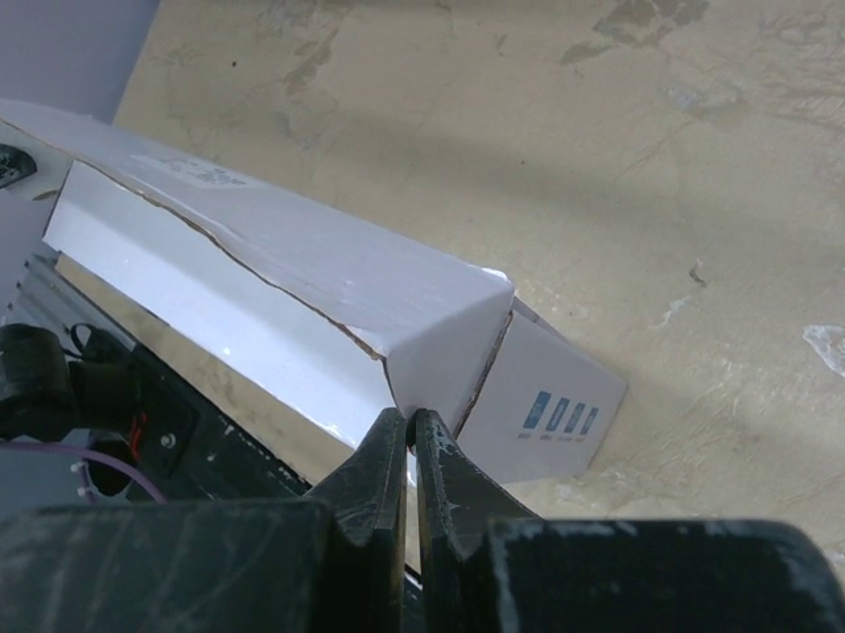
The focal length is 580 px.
How far is the box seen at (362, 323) from my fingertips (centimeters)? A rough figure will do. Reply in plain English.
The gap between the jaw tips and the box is about 3 cm.
